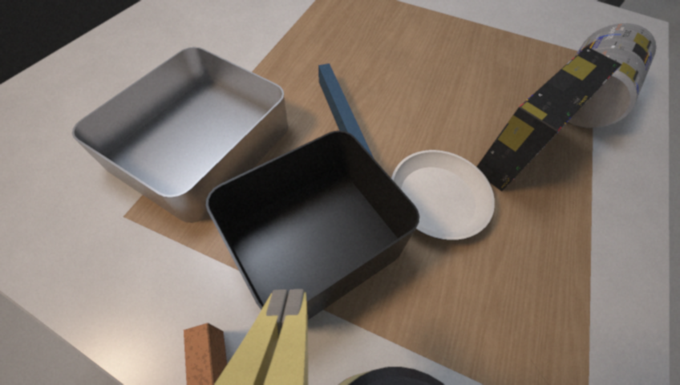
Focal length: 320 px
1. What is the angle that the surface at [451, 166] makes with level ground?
about 47°
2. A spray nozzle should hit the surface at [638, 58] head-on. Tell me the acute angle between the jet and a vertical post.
about 21°
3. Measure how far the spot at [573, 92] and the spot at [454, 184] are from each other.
about 12.3 cm
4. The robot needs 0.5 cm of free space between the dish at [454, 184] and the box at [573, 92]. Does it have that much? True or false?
true
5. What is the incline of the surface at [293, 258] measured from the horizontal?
about 0°
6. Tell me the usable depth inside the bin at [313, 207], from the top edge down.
about 6.1 cm
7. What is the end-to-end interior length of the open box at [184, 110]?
about 14.9 cm
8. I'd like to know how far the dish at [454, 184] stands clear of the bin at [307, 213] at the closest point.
about 0.9 cm
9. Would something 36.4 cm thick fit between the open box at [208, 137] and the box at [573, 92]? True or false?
false
